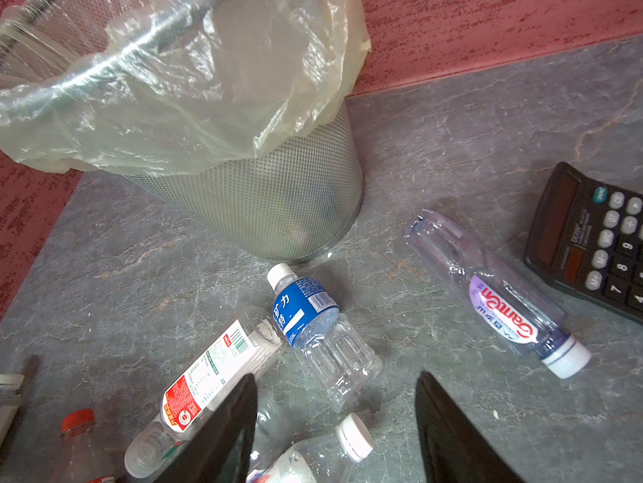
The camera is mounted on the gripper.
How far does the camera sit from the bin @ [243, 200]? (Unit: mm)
250 mm
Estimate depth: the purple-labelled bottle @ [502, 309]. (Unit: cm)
23 cm
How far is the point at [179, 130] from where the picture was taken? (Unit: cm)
16 cm
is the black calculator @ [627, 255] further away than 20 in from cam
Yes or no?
no
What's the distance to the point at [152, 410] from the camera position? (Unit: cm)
37 cm
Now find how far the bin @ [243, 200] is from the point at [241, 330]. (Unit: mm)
128 mm
